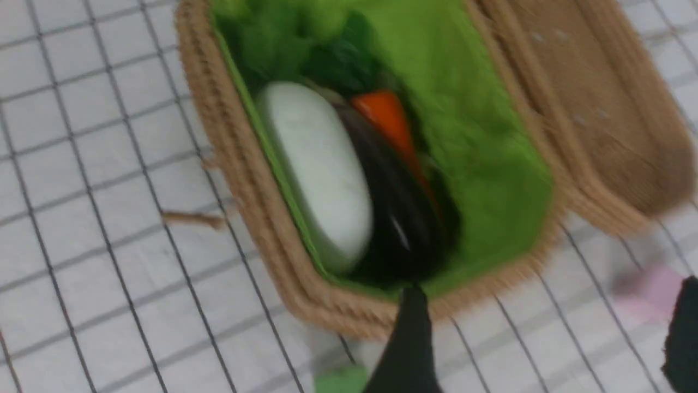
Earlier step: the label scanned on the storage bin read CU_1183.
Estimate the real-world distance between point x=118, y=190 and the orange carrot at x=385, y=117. 20.3 cm
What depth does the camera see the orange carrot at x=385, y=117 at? 35.3 cm
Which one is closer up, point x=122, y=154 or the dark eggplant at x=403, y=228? The dark eggplant at x=403, y=228
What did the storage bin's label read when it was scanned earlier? CU_1183
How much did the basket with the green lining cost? I can't tell its cost from the photo.
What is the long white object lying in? The green-lined basket
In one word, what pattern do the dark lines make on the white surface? Grid
